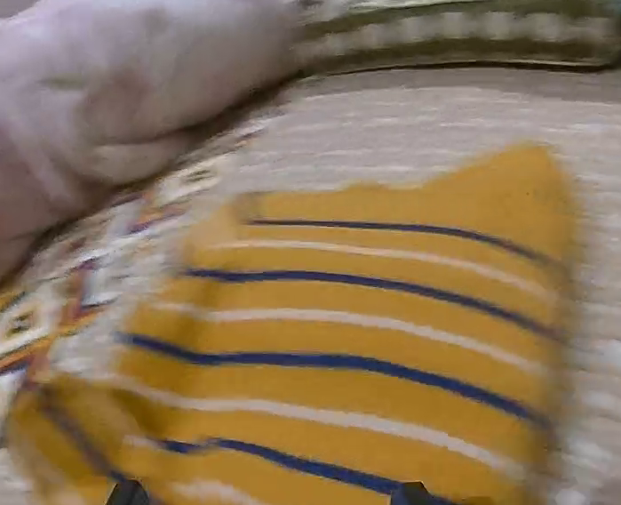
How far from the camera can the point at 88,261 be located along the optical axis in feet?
1.50

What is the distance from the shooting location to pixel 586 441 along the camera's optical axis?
18.0 cm

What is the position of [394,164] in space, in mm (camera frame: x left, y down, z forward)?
(-65, -70, 422)

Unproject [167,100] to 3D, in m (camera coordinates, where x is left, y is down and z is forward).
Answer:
(0.153, -0.172, 0.574)

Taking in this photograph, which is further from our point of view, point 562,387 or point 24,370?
point 24,370

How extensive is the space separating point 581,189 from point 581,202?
1.7 centimetres

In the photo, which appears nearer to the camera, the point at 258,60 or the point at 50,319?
the point at 50,319

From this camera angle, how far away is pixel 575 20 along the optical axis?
1.424 ft

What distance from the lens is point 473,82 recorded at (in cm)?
52.3

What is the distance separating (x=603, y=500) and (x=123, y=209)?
0.49 meters

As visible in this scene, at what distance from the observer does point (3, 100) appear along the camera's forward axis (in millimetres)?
451

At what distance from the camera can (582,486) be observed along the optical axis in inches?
6.52

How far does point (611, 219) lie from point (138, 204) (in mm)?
422

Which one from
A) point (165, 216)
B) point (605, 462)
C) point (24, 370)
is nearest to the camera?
point (605, 462)

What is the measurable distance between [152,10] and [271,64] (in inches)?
6.80

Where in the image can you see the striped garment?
(340, 377)

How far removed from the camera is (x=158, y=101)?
0.57m

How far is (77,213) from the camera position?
560 mm
